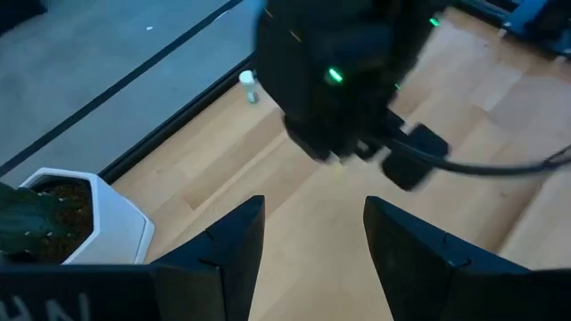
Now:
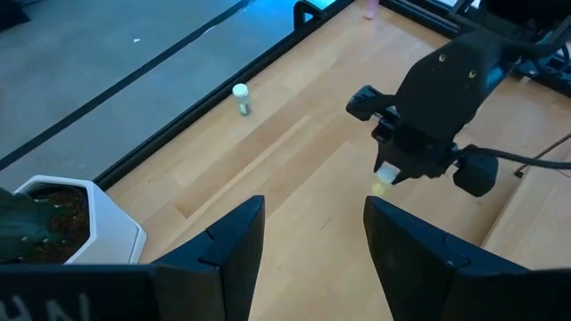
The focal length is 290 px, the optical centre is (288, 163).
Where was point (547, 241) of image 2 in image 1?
out of view
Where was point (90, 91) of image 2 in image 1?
[105, 80]
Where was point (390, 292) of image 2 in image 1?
on the gripper
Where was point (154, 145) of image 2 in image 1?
[162, 136]
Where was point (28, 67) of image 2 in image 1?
[46, 58]
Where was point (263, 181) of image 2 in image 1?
[271, 172]
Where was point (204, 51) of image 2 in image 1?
[216, 37]
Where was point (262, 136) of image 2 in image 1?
[271, 126]
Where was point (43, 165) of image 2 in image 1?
[63, 154]
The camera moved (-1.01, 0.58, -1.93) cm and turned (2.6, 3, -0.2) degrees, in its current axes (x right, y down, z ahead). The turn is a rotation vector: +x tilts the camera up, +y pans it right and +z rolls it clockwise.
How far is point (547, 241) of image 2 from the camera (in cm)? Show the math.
Same point in image 1: out of view, so can't triangulate
Depth by eye ≈ 38.5 cm
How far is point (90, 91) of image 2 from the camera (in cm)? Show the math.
Same point in image 1: (105, 80)
Lens distortion: small
Corrected for the turn = (105, 80) rotated by (-2.6, -3, 0.2) degrees = (86, 91)
Shift in x = 86 - 90 = -4 px, too small to triangulate
Depth by eye ≈ 182.0 cm
